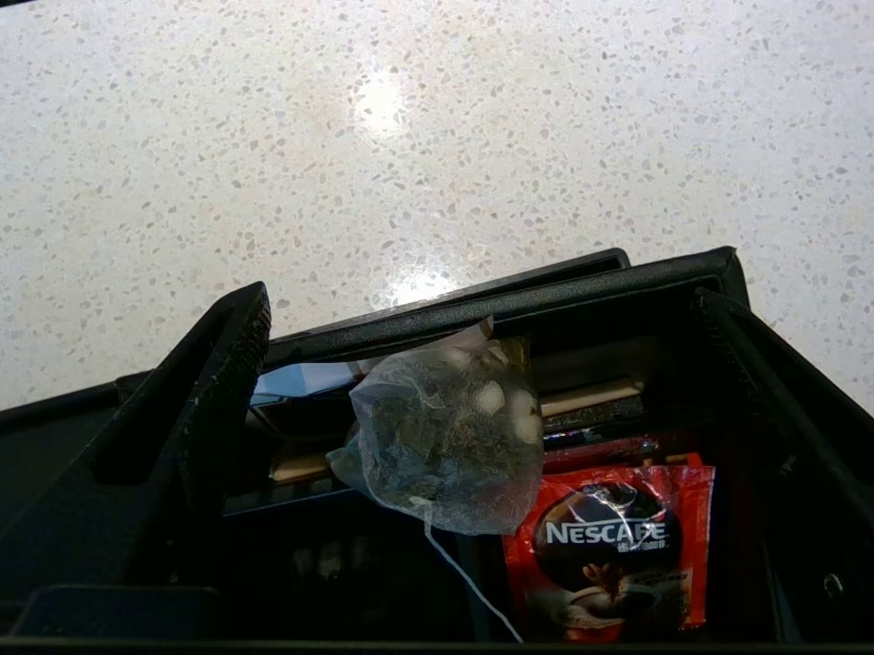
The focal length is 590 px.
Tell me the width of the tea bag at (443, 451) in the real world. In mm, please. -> 47
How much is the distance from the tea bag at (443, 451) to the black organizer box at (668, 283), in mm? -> 70
